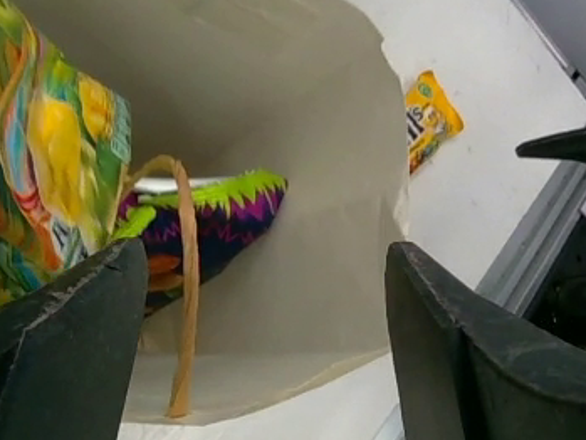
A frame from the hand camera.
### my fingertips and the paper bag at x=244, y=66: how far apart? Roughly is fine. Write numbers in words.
Fifteen centimetres

